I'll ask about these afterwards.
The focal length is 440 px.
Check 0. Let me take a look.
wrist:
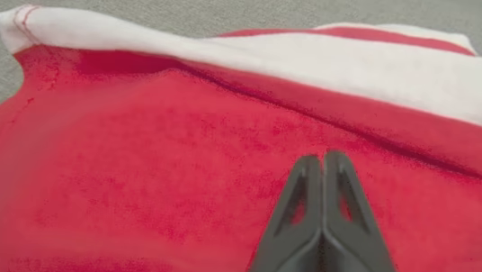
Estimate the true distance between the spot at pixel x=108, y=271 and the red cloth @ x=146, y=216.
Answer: 1.4 centimetres
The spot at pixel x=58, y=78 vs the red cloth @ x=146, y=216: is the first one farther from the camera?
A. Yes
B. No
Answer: A. Yes
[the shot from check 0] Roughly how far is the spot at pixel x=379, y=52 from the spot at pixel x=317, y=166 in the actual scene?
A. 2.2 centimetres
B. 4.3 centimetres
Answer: B. 4.3 centimetres
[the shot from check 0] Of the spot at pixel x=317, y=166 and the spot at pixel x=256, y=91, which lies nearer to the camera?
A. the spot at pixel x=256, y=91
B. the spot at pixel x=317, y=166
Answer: B. the spot at pixel x=317, y=166
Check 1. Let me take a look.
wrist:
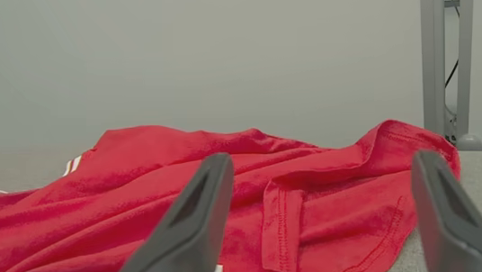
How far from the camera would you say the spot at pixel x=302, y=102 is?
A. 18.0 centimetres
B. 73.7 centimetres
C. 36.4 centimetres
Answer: B. 73.7 centimetres
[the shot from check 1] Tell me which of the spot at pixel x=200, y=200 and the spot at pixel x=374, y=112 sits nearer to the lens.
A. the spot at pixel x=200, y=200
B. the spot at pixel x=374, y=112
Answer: A. the spot at pixel x=200, y=200
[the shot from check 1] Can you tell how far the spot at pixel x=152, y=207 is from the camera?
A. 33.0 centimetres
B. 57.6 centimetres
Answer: A. 33.0 centimetres
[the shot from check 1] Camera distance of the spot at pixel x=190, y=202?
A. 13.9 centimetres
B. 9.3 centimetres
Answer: B. 9.3 centimetres
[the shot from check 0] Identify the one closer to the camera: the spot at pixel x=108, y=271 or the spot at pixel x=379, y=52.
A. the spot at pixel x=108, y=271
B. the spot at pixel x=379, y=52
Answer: A. the spot at pixel x=108, y=271
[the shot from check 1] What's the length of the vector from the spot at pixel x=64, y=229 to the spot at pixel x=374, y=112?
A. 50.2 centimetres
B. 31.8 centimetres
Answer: A. 50.2 centimetres
